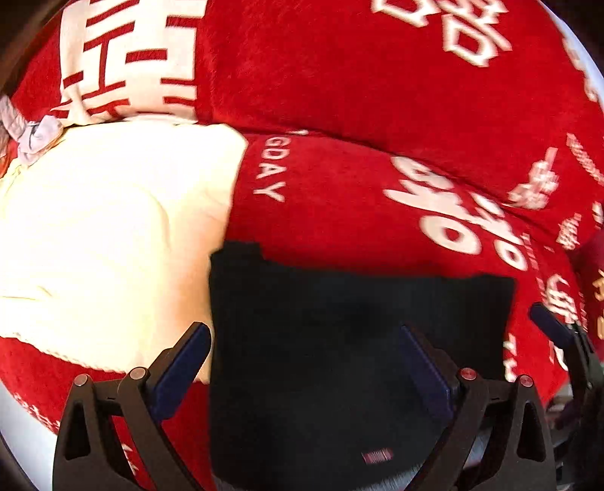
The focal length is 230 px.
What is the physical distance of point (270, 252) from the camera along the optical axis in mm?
197

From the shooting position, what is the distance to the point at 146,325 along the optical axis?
5.90 inches

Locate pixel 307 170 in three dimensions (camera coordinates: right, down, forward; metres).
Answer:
(0.007, -0.088, 0.262)

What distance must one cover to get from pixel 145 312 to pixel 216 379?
87 millimetres

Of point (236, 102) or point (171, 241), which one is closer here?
point (171, 241)

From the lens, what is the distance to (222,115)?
29.3cm

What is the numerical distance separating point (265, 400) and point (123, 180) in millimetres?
263

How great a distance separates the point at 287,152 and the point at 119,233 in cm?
21.5

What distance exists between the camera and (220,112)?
0.952 feet

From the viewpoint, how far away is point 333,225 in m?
0.23

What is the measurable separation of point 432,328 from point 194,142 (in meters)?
0.32

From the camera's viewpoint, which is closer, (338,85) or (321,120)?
(338,85)

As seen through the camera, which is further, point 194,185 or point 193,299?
point 194,185

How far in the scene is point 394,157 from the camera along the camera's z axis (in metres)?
0.32

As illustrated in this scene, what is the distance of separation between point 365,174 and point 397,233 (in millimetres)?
92

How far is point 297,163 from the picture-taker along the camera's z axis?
0.27 metres

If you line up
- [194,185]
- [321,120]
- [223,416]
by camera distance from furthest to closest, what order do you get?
1. [321,120]
2. [194,185]
3. [223,416]

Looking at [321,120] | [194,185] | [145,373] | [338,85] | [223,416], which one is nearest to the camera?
[145,373]

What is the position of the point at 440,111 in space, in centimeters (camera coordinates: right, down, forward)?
(21.0, -20.9, 26.5)

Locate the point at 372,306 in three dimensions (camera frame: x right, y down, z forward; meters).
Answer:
(0.050, 0.043, 0.155)

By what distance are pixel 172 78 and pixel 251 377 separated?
0.38 m

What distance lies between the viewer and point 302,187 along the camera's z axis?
24.5 cm

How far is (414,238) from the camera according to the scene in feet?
0.78
